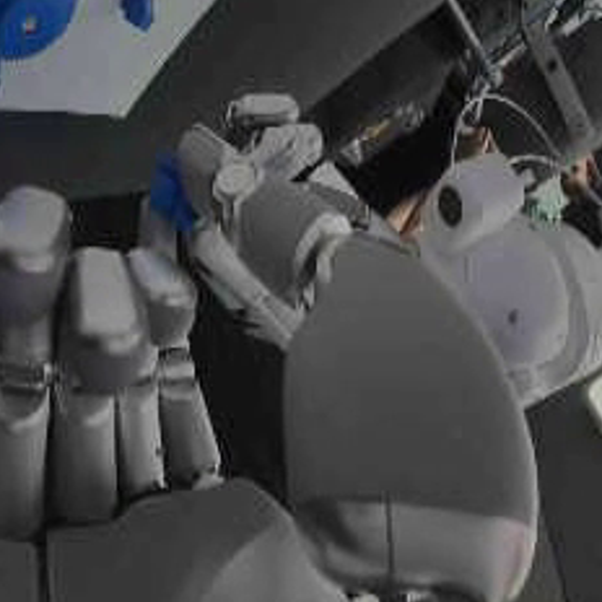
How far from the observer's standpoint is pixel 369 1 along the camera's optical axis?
39.6 cm

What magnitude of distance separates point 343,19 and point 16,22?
1.310 feet

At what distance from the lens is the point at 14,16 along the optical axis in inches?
4.30

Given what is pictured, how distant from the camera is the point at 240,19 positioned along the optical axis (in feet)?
0.940

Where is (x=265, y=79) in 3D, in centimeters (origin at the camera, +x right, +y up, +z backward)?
(-4.0, 24.0, -43.7)

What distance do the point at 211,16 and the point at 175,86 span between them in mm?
86

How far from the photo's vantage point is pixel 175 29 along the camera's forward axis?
0.236 meters

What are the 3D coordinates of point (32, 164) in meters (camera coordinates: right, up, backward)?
(-0.251, 0.105, -0.256)

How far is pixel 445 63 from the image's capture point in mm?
1206

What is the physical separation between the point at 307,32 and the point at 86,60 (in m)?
0.279

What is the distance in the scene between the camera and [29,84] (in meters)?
0.173

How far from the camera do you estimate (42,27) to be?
0.129m

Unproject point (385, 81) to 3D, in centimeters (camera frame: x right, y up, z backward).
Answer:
(34.2, 65.2, -122.9)

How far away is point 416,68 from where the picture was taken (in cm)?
120.6

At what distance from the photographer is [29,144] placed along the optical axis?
22.9cm
